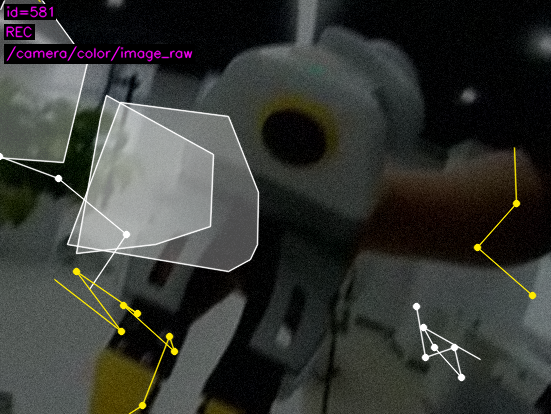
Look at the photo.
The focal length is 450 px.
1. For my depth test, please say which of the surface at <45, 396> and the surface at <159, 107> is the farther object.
the surface at <159, 107>
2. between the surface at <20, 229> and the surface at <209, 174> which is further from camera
the surface at <20, 229>
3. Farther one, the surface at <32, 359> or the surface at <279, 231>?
the surface at <32, 359>
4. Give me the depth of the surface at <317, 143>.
15.7 cm
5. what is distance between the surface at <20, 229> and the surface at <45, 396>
48.4 cm
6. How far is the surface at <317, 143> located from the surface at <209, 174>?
4.7 cm
